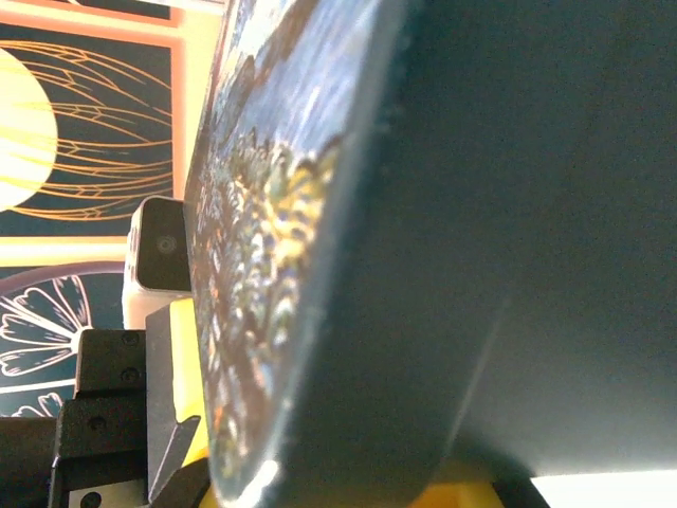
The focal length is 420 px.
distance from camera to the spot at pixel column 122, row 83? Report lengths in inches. 25.6 in.
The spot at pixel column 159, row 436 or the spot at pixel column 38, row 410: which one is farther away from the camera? The spot at pixel column 38, row 410.
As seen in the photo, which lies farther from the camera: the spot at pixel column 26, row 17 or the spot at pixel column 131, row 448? The spot at pixel column 26, row 17.
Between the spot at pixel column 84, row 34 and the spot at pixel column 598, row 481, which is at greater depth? The spot at pixel column 84, row 34.
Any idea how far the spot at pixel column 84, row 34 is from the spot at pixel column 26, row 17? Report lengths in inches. 2.8 in.
